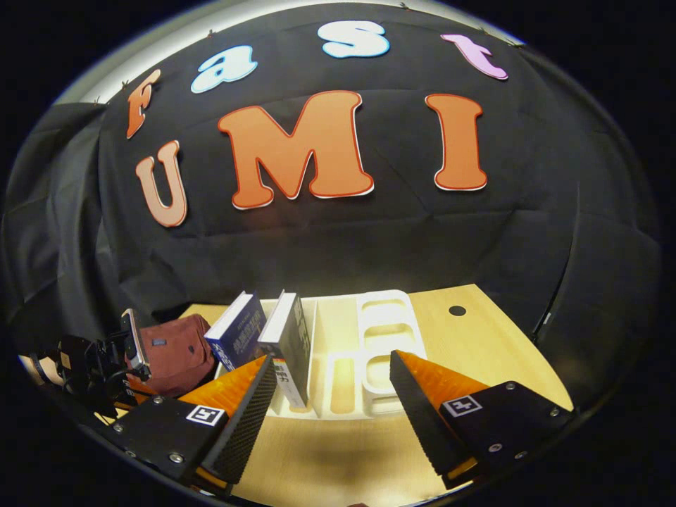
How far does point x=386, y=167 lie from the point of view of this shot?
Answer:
That's 19.3 inches.
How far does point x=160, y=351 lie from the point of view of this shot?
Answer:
That's 15.6 inches.
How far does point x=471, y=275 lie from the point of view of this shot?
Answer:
That's 26.1 inches.
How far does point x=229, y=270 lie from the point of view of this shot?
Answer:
That's 26.4 inches.
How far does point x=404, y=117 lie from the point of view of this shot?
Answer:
That's 16.6 inches.
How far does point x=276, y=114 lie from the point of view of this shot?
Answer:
That's 17.0 inches.
